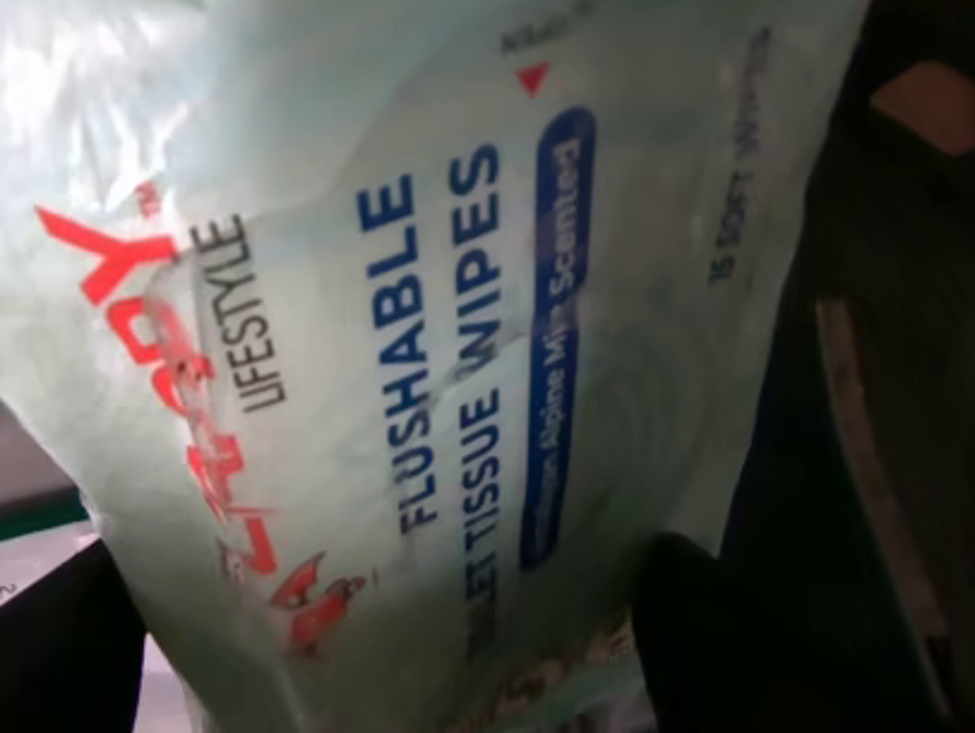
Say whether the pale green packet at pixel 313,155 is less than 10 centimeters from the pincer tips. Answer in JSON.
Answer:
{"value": true}
